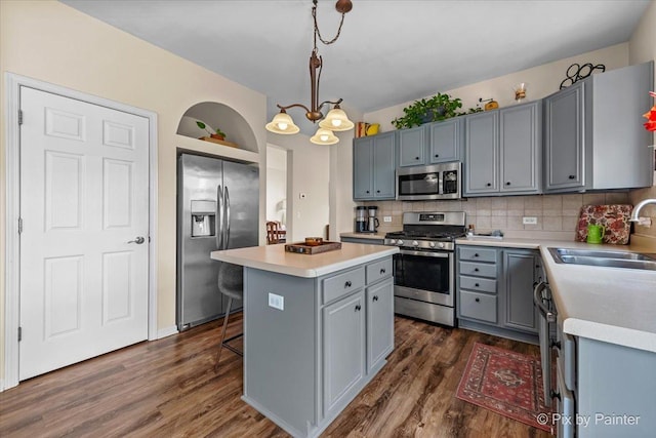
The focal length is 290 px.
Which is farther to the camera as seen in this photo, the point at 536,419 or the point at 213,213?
the point at 213,213

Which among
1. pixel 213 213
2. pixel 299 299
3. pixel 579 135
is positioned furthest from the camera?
pixel 213 213

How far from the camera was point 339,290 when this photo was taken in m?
1.63

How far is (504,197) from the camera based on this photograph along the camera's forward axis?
3215 millimetres

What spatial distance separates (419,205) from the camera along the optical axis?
12.5 feet

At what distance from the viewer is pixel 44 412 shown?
1.70m

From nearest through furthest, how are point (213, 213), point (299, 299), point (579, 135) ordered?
point (299, 299), point (579, 135), point (213, 213)

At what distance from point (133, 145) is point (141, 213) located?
60cm

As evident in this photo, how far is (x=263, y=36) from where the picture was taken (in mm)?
2490

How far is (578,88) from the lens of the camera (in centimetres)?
239

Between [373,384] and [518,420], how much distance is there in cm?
84

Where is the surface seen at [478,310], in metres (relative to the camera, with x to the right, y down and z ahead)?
(1.46, 0.89, 2.81)

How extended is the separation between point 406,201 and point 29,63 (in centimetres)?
376

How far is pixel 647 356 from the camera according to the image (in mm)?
710

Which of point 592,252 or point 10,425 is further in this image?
point 592,252

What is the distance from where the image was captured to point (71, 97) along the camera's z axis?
2.19m

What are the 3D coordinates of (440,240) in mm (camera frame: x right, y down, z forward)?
(1149, 220, 2965)

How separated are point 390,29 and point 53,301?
3.33 meters

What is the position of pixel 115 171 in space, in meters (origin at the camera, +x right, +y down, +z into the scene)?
(-1.78, -0.39, 2.42)

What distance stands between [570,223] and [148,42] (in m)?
4.33

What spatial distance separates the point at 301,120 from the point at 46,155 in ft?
10.8

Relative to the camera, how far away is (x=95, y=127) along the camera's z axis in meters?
2.31

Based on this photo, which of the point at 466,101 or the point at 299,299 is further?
the point at 466,101
